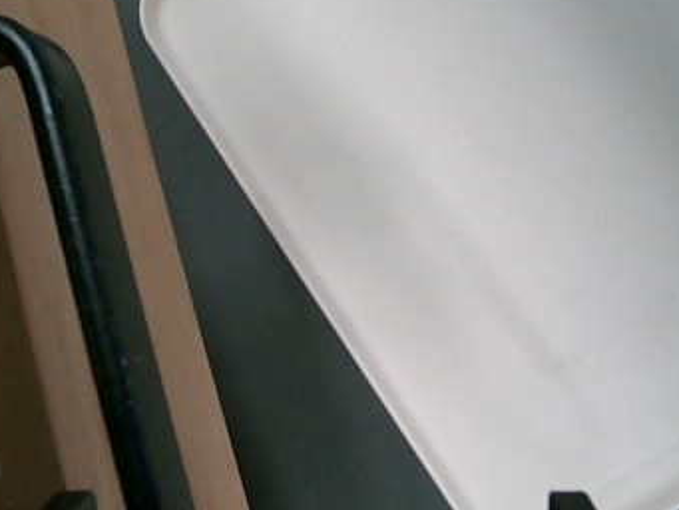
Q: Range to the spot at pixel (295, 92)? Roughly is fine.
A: 0.41 m.
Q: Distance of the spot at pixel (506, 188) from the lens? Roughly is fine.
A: 0.38 m.
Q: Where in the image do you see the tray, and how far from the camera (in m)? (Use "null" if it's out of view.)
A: (572, 162), 0.37 m
